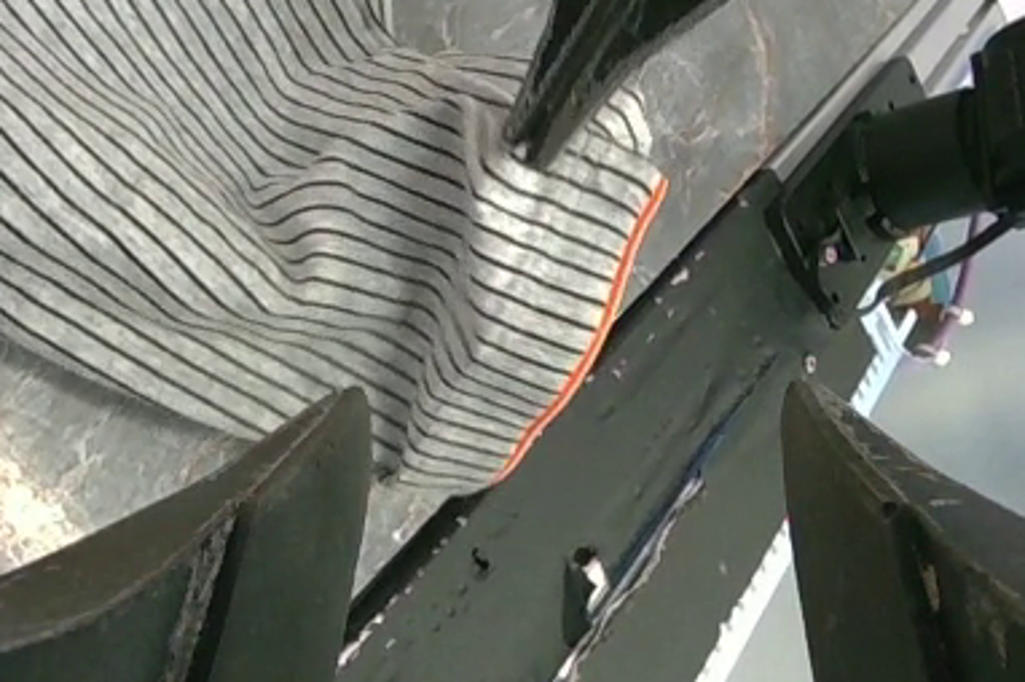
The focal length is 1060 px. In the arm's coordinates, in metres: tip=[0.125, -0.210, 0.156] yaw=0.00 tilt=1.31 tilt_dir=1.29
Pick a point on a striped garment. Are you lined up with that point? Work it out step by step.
Striped garment: pixel (52, 36)
Where the gripper would land, going straight down: (124, 485)
Error right in the image ≈ -0.035 m
Error up in the image ≈ 0.101 m
Image right, in the arm's axes = (cos(yaw), sin(yaw)) = (cos(0.00), sin(0.00)) = (1.000, 0.000)
Image up, in the arm's axes = (-sin(yaw), cos(yaw)) = (0.000, 1.000)
Move = error right · image right + error up · image up = -0.035 · (1.000, 0.000) + 0.101 · (0.000, 1.000) = (-0.035, 0.101) m
New position = tip + move = (0.125, -0.210) + (-0.035, 0.101) = (0.090, -0.109) m
Length of the move = √((-0.035)² + 0.101²) = 0.107 m
Lined up (within 0.02 m)? 0.107 ≥ 0.02, so no
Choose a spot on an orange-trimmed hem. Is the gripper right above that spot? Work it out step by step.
Orange-trimmed hem: pixel (642, 224)
Where the gripper would land, going straight down: (124, 485)
Error right in the image ≈ 0.071 m
Error up in the image ≈ 0.057 m
Image right, in the arm's axes = (cos(yaw), sin(yaw)) = (cos(0.00), sin(0.00)) = (1.000, 0.000)
Image up, in the arm's axes = (-sin(yaw), cos(yaw)) = (0.000, 1.000)
Move = error right · image right + error up · image up = 0.071 · (1.000, 0.000) + 0.057 · (0.000, 1.000) = (0.071, 0.057) m
New position = tip + move = (0.125, -0.210) + (0.071, 0.057) = (0.196, -0.153) m
Length of the move = √(0.071² + 0.057²) = 0.091 m
Lined up (within 0.02 m)? 0.091 ≥ 0.02, so no
